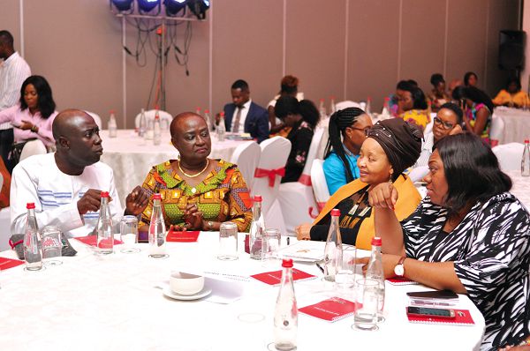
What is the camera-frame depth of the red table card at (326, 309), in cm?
203.9
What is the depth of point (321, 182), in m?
4.164
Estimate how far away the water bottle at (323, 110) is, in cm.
984.4
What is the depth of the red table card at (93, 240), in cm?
293.5
